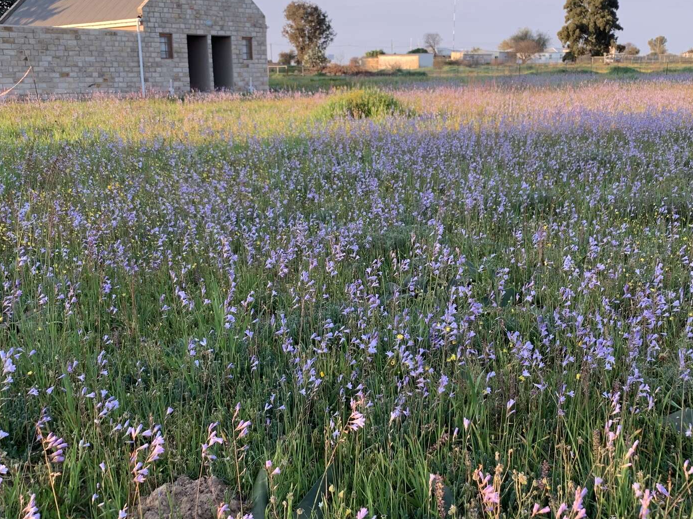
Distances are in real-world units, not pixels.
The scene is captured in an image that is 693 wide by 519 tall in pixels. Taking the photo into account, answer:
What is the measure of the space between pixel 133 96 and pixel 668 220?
19.6 meters

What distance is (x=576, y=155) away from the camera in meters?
8.81

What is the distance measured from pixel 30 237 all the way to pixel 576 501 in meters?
4.83

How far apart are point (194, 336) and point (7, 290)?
1612 millimetres

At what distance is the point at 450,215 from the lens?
20.5ft

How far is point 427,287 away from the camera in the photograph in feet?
14.9

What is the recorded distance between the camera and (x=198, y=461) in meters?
2.70

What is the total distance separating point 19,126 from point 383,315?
11148 millimetres

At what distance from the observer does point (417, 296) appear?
14.3ft

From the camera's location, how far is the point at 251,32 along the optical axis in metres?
33.9

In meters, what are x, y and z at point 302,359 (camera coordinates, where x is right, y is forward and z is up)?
(-0.22, 3.31, -0.50)

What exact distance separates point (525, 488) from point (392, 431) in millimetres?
620

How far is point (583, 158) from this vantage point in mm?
8853

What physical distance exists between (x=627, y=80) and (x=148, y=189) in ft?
83.8

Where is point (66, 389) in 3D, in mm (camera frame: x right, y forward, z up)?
(-1243, 2974, -578)

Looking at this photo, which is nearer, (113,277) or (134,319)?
(134,319)

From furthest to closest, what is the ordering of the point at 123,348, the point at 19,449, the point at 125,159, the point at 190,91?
the point at 190,91, the point at 125,159, the point at 123,348, the point at 19,449

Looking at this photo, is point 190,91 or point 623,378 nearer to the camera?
point 623,378

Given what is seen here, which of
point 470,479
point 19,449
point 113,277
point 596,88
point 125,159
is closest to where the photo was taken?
point 470,479

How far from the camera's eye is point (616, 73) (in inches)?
1516

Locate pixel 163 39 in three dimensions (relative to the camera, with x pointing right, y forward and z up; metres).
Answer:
(-8.19, 30.75, 9.80)

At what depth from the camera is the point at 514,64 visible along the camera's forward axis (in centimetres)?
5877

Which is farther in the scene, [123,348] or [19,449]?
[123,348]
